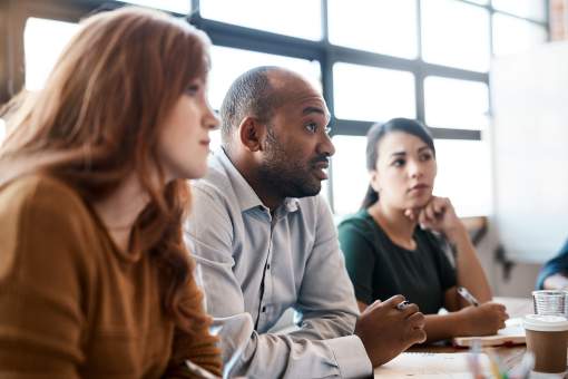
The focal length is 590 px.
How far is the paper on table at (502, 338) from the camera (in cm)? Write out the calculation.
Edges: (453, 339), (525, 334)
True span ≈ 18.4 cm
Span in the image = √((525 - 453)² + (339 - 334)²) = 72 px
Depth = focal length · true span / span in the image = 590 · 18.4 / 72 = 150.8 cm
